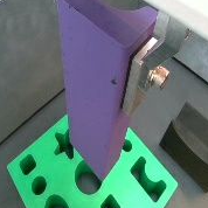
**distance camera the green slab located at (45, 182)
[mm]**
336mm.

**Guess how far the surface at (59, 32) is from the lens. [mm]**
461mm.

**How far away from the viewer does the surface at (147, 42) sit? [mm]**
123mm.

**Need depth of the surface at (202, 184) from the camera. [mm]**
392mm.

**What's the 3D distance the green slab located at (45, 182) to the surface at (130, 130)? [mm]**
189mm.

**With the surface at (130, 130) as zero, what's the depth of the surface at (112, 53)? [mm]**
-277mm.

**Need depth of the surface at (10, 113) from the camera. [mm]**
397mm.

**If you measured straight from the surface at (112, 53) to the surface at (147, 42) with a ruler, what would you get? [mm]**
26mm.

